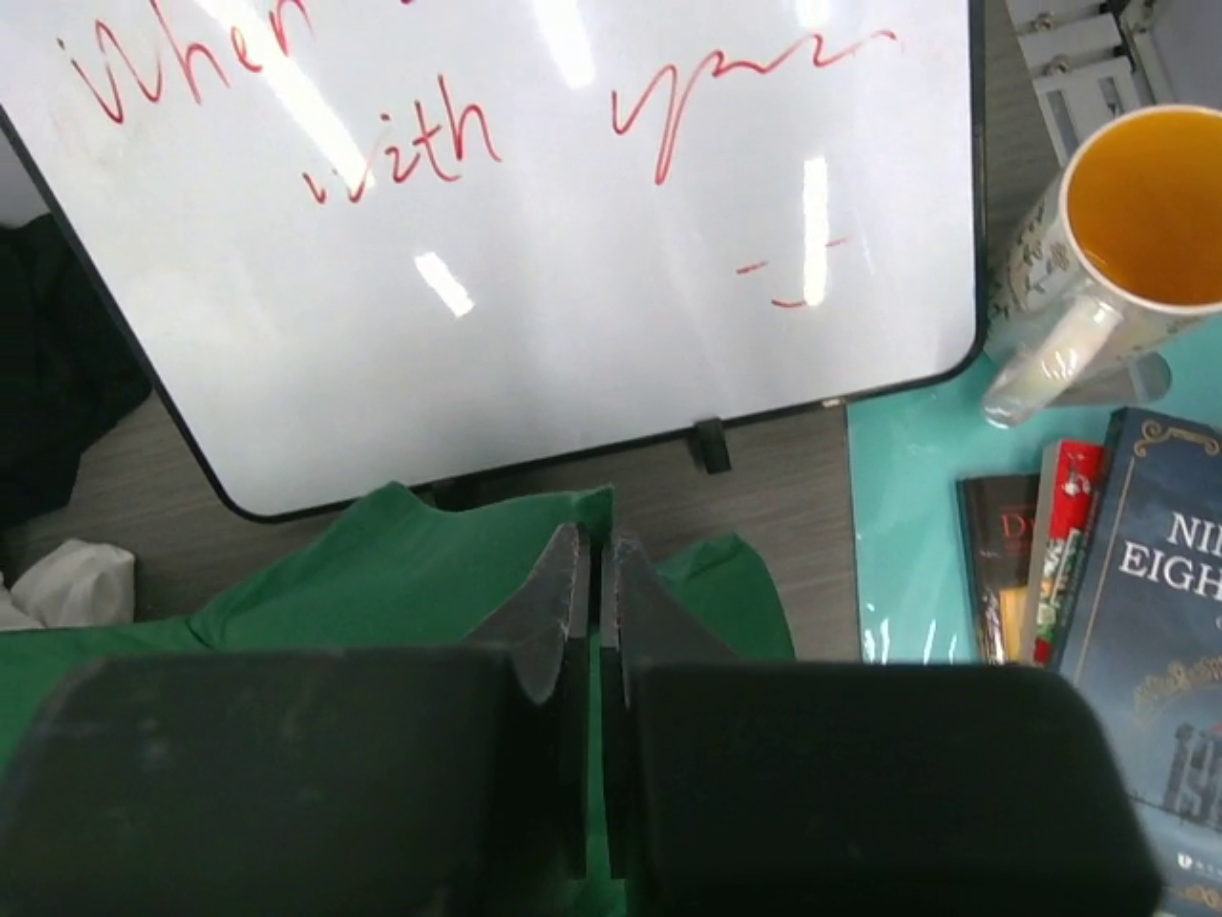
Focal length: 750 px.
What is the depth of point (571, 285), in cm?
36.0
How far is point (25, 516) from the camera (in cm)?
46.7
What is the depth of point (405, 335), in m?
0.373
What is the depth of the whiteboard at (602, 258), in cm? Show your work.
Physical size ≈ 42.1 cm
Endpoints: (90, 258), (974, 258)
Size in pixels = 974 - 90 = 884 px
Depth = focal length * physical size / size in pixels = 750 * 42.1 / 884 = 35.7 cm
